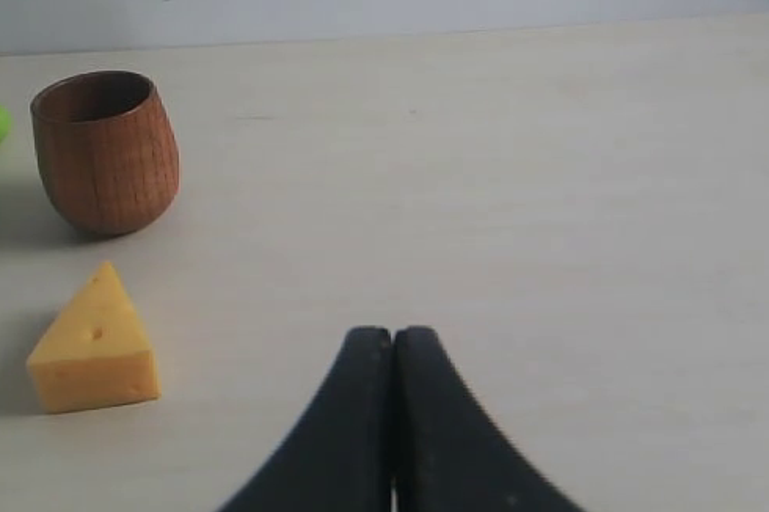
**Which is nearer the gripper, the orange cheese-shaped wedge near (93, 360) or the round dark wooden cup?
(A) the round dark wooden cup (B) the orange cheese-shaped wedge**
B

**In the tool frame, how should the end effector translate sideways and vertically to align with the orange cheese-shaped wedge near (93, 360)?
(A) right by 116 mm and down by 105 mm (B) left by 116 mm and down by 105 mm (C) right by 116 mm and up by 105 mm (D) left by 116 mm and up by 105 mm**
B

